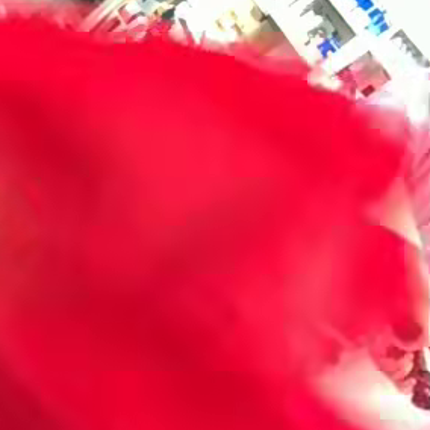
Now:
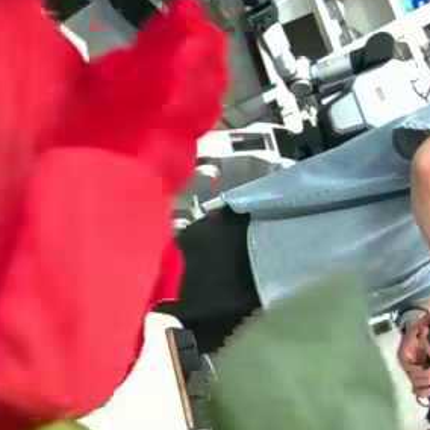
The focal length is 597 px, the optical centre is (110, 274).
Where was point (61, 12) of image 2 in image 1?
out of view
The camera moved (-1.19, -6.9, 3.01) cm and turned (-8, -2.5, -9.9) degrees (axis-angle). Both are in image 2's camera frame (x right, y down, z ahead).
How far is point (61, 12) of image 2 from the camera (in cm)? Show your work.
Match in image 1: out of view, so can't triangulate
Depth ≈ 265.5 cm
